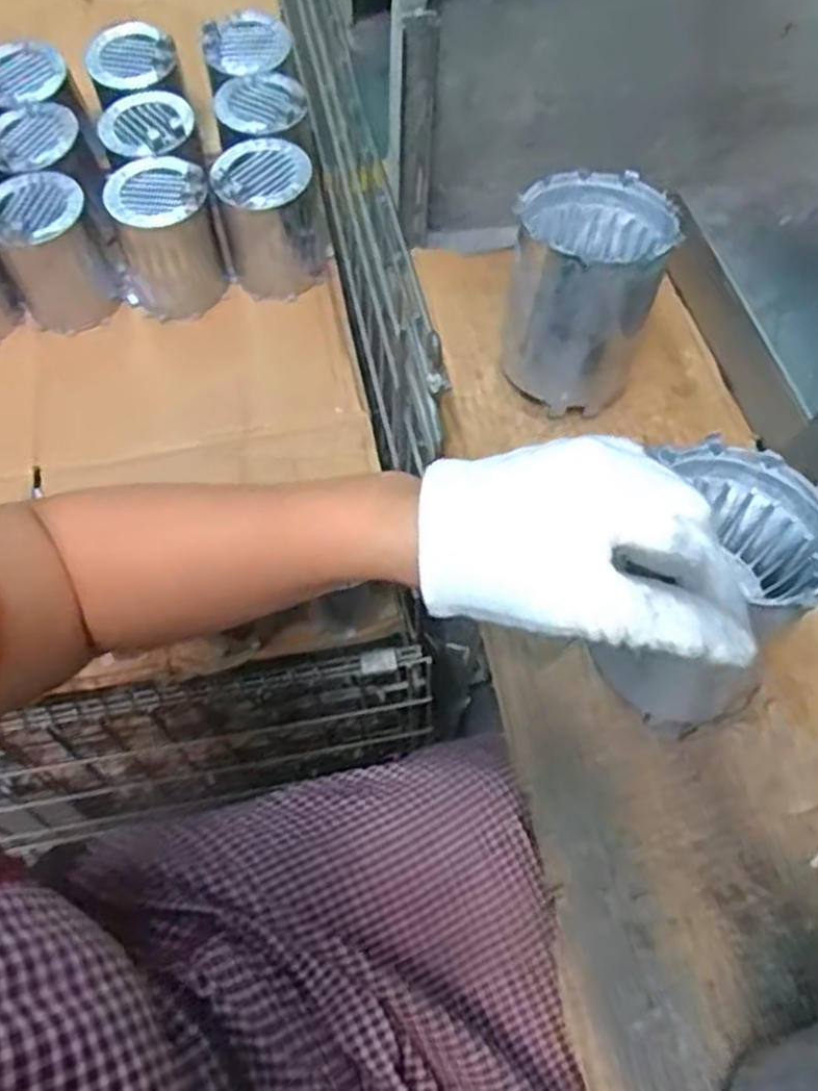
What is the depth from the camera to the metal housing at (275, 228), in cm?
78.0
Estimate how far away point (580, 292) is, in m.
0.488
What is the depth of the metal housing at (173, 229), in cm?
76.7
